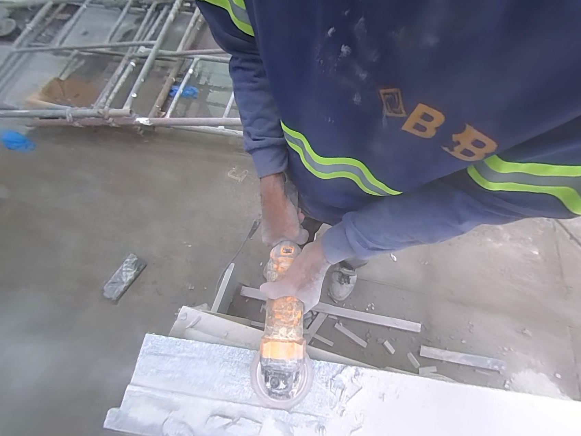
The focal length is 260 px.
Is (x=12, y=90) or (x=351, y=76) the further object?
(x=12, y=90)

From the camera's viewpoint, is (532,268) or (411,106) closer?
(411,106)

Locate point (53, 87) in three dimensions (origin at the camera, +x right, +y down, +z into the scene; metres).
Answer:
(-1.631, -0.900, 1.806)

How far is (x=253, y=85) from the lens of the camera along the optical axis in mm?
381

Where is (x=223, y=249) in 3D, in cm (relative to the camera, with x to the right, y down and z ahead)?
(-35.0, 16.6, 137.6)

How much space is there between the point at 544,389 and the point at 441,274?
574mm

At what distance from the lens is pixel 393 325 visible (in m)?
1.20

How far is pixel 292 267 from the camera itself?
42.5 cm

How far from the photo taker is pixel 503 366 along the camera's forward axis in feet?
3.73

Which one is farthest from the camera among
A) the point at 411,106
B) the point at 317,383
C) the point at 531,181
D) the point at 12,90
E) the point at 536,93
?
the point at 12,90

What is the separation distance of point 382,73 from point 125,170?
1.68m

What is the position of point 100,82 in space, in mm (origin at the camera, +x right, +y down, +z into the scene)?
(-1357, -970, 1873)

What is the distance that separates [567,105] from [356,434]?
1.677 ft

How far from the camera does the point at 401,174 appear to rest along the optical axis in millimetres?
284

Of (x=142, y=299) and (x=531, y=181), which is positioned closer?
(x=531, y=181)

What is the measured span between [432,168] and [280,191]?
0.23 metres

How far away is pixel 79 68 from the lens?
6.266ft

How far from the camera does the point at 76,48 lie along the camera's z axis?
6.446ft

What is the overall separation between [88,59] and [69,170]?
0.98 m

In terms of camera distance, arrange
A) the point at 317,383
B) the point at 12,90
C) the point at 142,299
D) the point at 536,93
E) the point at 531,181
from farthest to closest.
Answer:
the point at 12,90 > the point at 142,299 > the point at 317,383 > the point at 531,181 > the point at 536,93

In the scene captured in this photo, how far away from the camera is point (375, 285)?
1.27 meters

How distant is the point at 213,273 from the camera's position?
133.4 cm

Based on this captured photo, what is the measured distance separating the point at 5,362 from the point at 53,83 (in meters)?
1.75
